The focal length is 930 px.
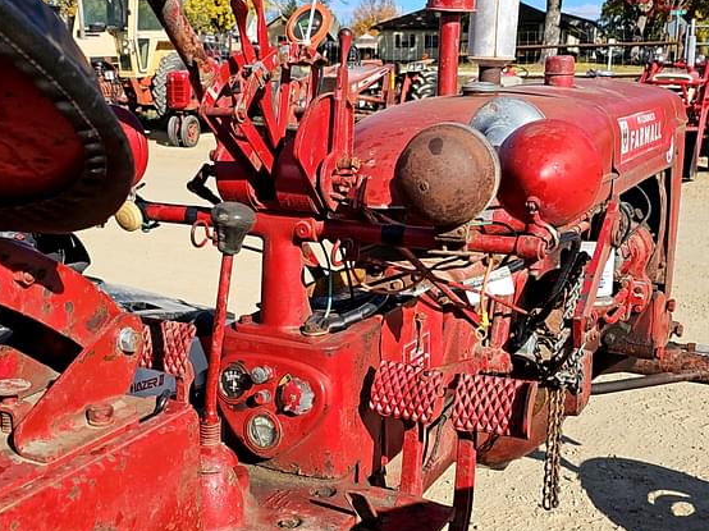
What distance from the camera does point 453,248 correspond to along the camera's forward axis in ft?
6.98

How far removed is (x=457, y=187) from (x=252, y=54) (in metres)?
0.64

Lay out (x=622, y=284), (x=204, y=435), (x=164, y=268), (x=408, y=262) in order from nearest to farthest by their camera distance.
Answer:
(x=204, y=435)
(x=408, y=262)
(x=622, y=284)
(x=164, y=268)

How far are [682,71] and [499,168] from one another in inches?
426

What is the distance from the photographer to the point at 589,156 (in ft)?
7.18

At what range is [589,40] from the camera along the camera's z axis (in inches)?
1585

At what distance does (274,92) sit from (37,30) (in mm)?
1464

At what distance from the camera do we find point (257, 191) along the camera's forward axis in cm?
241

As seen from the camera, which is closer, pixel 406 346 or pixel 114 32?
pixel 406 346

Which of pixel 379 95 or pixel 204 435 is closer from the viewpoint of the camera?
pixel 204 435

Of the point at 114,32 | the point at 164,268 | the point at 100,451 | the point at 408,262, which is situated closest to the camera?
the point at 100,451

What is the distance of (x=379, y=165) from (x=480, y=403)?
2.85 feet

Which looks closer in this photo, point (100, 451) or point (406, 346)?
point (100, 451)

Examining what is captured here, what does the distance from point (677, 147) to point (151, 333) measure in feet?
9.94

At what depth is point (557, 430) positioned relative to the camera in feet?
8.34

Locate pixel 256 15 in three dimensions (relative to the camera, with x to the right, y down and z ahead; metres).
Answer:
(-0.22, -0.57, 2.11)

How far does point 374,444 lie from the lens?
2.62m

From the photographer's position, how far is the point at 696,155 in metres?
11.8

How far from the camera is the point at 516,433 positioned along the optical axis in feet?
7.59

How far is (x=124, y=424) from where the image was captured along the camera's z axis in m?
1.45

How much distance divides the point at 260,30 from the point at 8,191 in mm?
1134

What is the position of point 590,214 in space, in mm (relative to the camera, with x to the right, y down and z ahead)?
(837, -182, 3323)

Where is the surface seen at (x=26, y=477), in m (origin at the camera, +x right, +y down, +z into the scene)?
(-0.44, 0.29, 1.25)
